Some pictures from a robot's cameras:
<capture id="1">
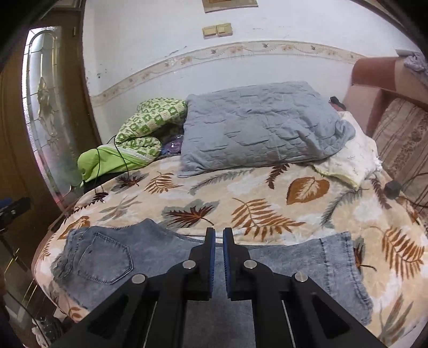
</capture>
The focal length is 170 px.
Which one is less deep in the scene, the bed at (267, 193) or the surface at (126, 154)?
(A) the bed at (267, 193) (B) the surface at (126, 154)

A

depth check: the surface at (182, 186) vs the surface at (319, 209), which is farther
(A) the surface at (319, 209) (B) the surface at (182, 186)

B

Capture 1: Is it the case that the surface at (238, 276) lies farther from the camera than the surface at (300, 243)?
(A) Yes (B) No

B

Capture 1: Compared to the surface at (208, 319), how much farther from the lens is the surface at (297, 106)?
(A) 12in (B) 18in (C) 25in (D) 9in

A

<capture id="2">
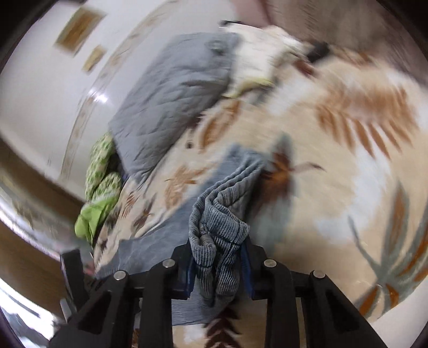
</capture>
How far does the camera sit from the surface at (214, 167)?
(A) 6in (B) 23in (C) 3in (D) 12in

D

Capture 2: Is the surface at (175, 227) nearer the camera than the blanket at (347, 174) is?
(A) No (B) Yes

A

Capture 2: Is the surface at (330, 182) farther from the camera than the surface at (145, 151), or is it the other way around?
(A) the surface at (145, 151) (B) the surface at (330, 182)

A

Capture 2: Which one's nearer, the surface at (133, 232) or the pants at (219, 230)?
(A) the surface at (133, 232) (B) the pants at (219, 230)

B

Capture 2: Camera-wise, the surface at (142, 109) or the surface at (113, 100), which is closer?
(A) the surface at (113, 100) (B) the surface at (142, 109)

B

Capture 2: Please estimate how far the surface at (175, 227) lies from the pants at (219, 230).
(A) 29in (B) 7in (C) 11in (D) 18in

B

